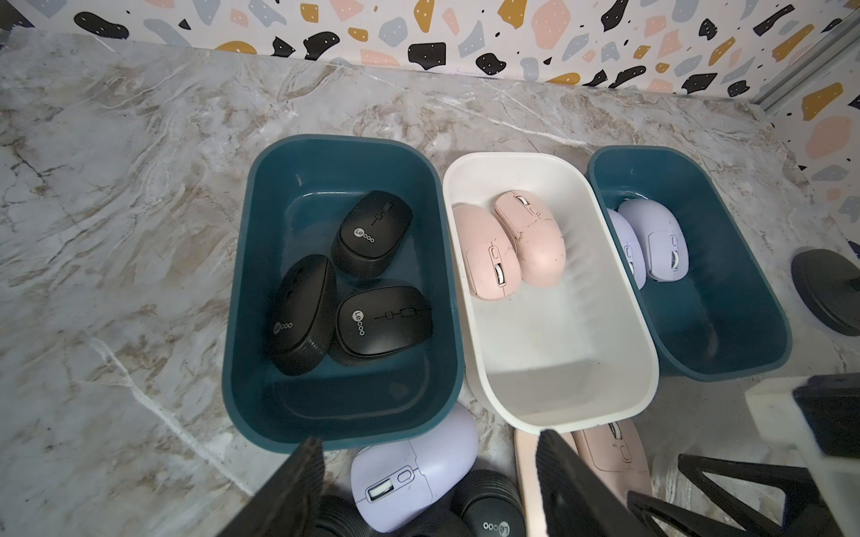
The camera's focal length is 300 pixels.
L/R offset to the teal bin at (x=386, y=399) from the tips? Reply in plain English.
Taken left-right from the claw, the teal bin at (x=386, y=399) is located 3.3 centimetres left.
Camera distance of the teal bin at (x=386, y=399)? Reply in plain English.
The estimated depth of the teal bin at (x=386, y=399) from the camera is 26.1 centimetres.
